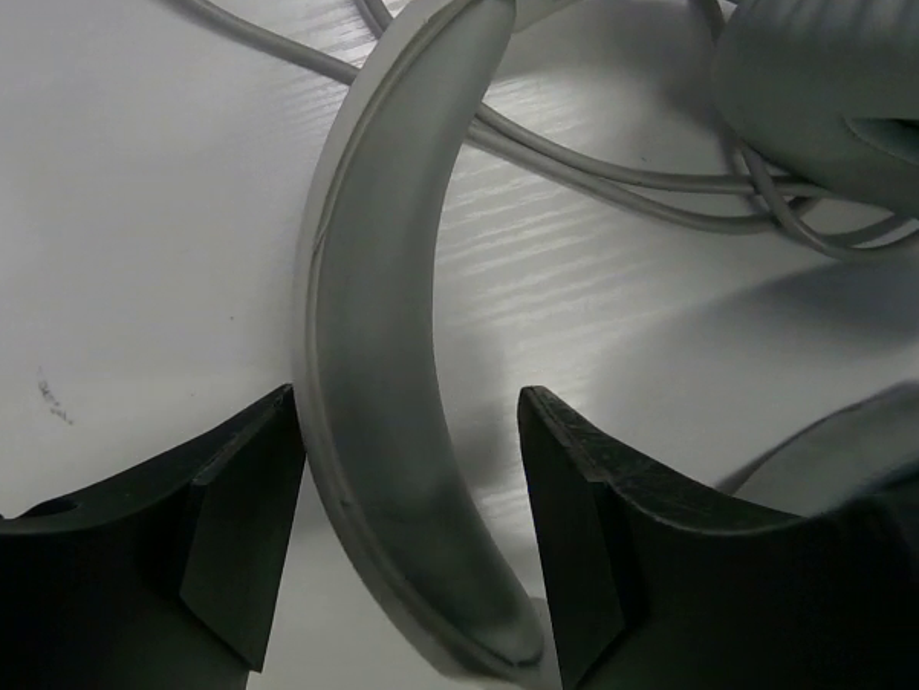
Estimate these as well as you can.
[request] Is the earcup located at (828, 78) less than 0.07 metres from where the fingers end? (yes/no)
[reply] No
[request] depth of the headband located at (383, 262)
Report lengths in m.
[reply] 0.122 metres
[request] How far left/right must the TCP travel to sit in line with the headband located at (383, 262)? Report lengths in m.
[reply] Left: 0.004 metres
